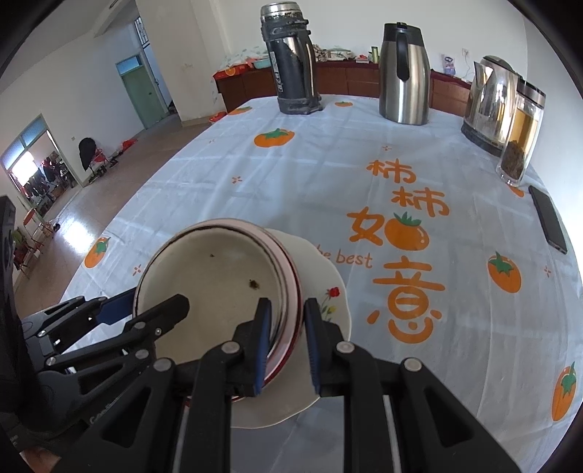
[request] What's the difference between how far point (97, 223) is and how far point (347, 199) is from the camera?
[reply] 177.3 centimeters.
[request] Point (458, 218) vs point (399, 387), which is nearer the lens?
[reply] Point (399, 387).
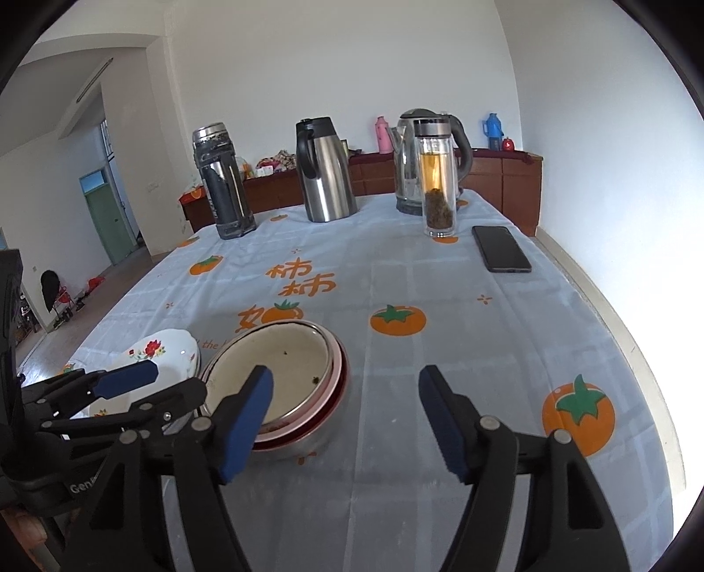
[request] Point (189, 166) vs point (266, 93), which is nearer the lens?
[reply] Point (266, 93).
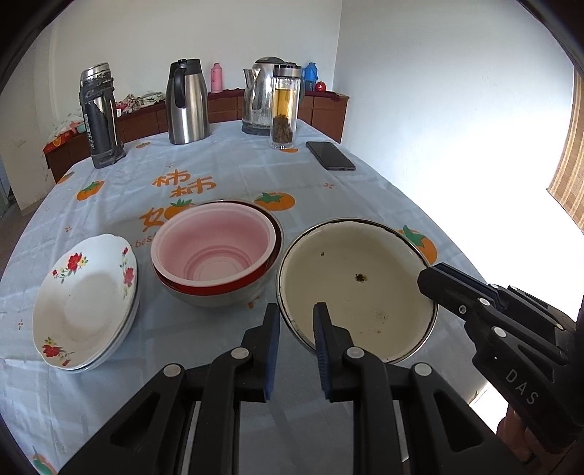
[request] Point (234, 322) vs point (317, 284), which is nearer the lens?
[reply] Point (317, 284).
